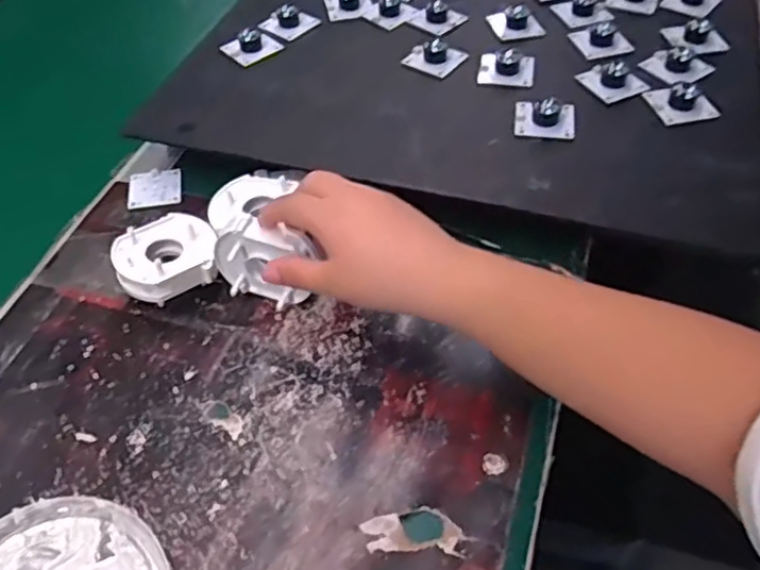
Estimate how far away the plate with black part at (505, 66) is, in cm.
56.9
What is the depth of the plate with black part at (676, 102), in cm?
52.6
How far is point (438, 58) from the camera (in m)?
0.58
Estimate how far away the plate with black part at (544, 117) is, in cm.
51.8
